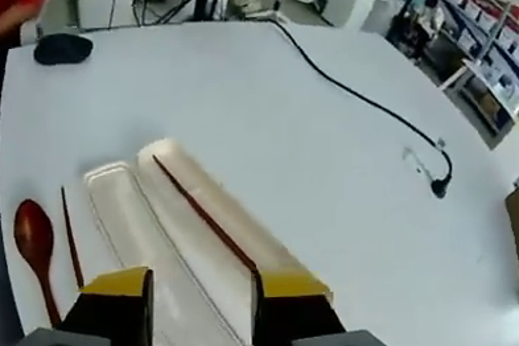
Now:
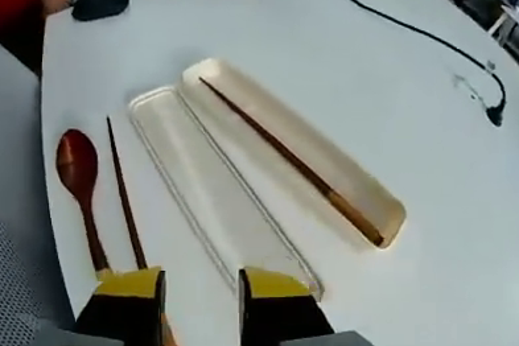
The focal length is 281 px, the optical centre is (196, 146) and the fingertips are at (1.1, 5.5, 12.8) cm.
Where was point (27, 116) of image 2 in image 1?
out of view
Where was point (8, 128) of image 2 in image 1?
out of view
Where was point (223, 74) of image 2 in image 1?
[175, 155]
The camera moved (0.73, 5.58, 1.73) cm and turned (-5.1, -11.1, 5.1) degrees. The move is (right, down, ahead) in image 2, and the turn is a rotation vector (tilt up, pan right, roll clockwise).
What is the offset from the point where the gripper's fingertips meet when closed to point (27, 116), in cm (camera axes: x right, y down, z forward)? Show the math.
Match in image 1: out of view, so can't triangulate
Depth by eye ≈ 27.6 cm
Right of the camera ≈ -19.3 cm
Down from the camera ≈ -3.3 cm
Offset = (right, down, depth) − fingertips = (-19.3, -3.3, 27.6) − (1.1, 5.5, 12.8) = (-20.4, -8.8, 14.8) cm
Would closing now pinch that exact spot? no
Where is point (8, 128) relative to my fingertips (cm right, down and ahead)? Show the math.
Match in image 1: out of view, so can't triangulate
Depth by eye ≈ 24.1 cm
Right of the camera ≈ -19.4 cm
Down from the camera ≈ -1.8 cm
Offset = (right, down, depth) − fingertips = (-19.4, -1.8, 24.1) − (1.1, 5.5, 12.8) = (-20.5, -7.3, 11.3) cm
Would closing now pinch that exact spot? no
